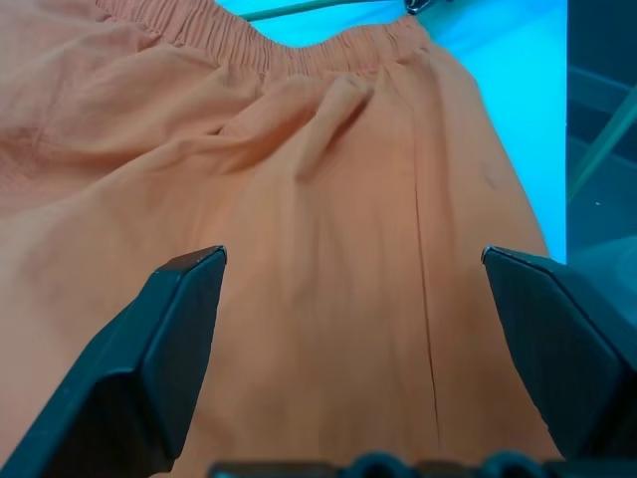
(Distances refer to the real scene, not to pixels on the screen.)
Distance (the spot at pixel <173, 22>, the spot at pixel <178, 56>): 2.7 cm
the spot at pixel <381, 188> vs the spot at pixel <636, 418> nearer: the spot at pixel <636, 418>
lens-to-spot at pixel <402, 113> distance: 17.0 cm
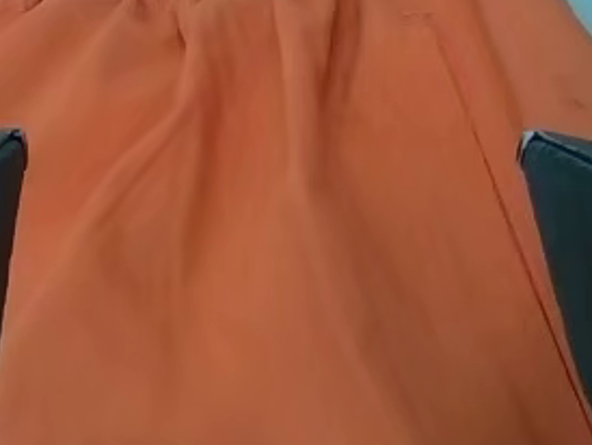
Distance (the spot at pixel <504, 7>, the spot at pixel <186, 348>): 12.2 cm
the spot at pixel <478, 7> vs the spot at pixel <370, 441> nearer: the spot at pixel <370, 441>
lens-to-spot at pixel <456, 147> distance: 21.9 cm
